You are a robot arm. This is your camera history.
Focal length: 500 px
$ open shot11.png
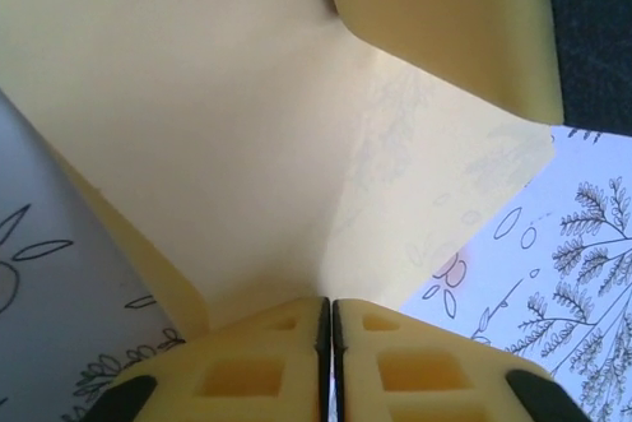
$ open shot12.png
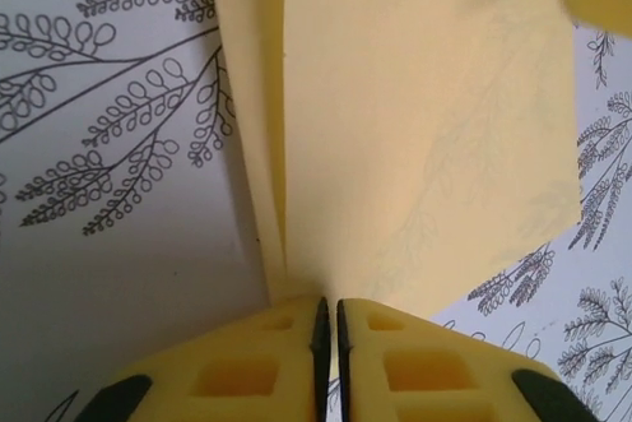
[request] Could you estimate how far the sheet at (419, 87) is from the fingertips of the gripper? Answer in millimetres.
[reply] 49 mm
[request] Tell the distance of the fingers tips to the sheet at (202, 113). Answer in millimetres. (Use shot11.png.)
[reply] 47 mm
